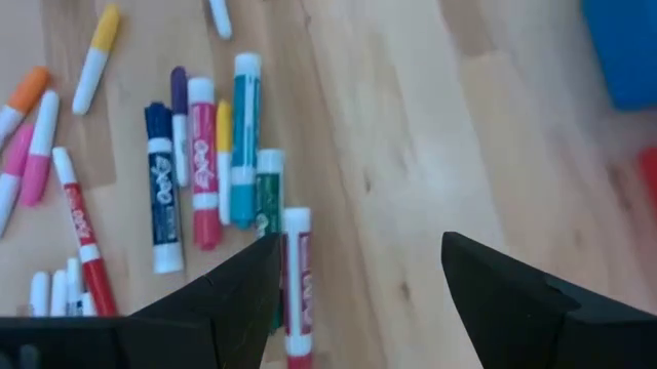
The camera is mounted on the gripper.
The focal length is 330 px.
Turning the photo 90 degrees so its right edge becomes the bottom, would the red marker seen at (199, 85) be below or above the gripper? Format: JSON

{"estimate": "above"}

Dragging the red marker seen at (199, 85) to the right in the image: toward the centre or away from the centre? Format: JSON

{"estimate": "toward the centre"}

